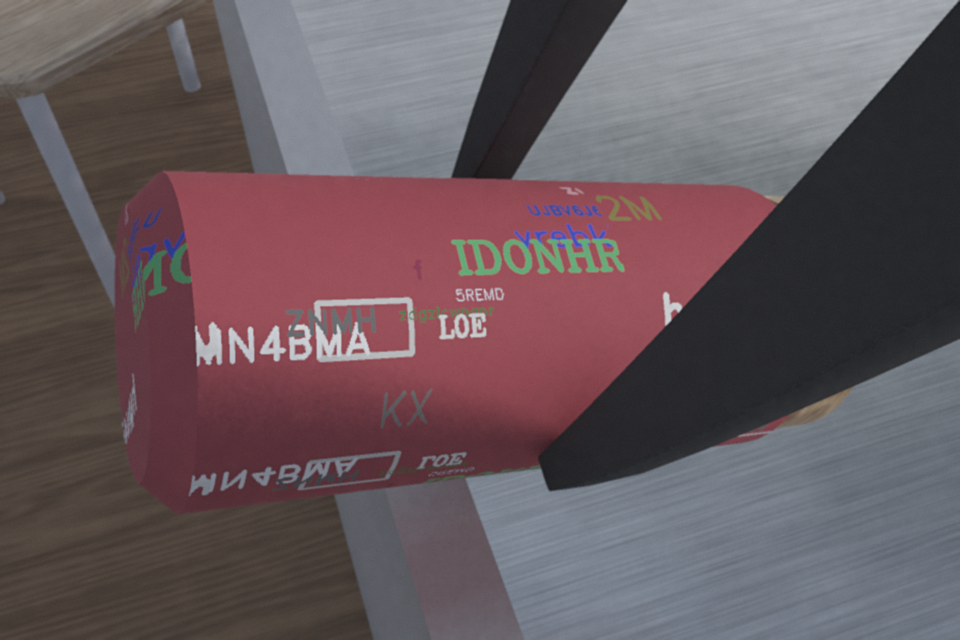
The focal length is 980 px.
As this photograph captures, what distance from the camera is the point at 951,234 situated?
100mm

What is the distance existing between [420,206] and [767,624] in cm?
25.8

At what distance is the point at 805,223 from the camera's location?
11.9 centimetres

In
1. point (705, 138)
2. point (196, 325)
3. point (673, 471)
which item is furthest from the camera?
point (705, 138)

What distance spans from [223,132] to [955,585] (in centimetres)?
146.3

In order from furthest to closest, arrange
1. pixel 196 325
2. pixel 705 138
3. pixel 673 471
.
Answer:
pixel 705 138, pixel 673 471, pixel 196 325

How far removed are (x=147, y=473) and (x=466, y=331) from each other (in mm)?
58

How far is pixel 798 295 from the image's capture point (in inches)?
4.78

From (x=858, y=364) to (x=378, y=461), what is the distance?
0.276 ft

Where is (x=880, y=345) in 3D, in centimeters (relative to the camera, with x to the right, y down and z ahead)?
(4.6, 0.3, 11.2)

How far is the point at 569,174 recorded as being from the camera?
0.51 meters

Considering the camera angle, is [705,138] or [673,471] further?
[705,138]

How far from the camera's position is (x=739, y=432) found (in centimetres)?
14.8

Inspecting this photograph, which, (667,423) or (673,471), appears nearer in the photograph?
(667,423)

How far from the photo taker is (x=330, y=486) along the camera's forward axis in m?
0.17

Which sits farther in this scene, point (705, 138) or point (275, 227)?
point (705, 138)

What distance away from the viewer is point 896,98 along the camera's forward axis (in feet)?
0.34

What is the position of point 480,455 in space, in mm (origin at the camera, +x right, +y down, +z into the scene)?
(0, 25, 180)

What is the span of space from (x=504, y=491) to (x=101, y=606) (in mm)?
909

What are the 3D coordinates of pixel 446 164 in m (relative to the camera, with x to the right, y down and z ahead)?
(-0.017, -0.081, 0.509)

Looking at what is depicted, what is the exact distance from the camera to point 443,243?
0.17 metres

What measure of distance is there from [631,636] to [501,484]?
78 millimetres

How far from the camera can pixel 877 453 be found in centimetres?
40.6
